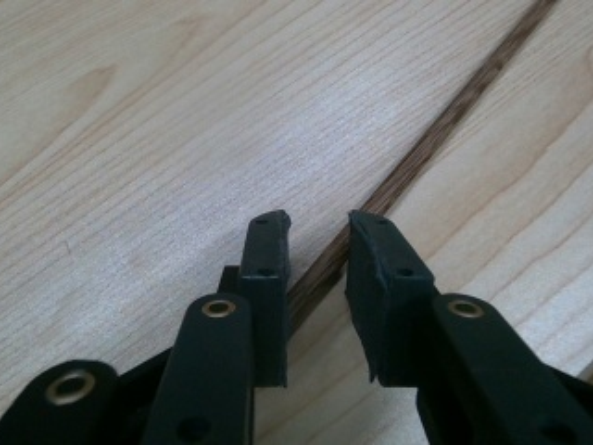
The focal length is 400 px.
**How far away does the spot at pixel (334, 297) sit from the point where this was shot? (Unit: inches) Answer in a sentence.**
The spot at pixel (334, 297) appears at a camera distance of 4.3 inches.

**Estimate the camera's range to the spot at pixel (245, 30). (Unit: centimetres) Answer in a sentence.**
From the lens, the spot at pixel (245, 30) is about 14.0 centimetres away.

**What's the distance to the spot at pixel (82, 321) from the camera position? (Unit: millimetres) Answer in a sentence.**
The camera is separated from the spot at pixel (82, 321) by 105 millimetres.

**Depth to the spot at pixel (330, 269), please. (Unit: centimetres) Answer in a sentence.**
The camera sees the spot at pixel (330, 269) at a depth of 10.9 centimetres.

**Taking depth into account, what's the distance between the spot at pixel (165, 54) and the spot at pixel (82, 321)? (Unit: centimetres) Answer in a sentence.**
Going straight from the spot at pixel (165, 54) to the spot at pixel (82, 321) covers 9.0 centimetres.

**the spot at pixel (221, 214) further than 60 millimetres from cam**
yep

